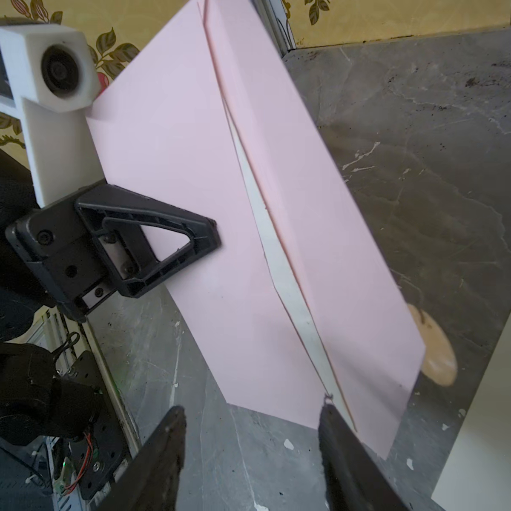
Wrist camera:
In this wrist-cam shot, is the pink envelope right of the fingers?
No
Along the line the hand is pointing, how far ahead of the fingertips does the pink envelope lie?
5.8 centimetres
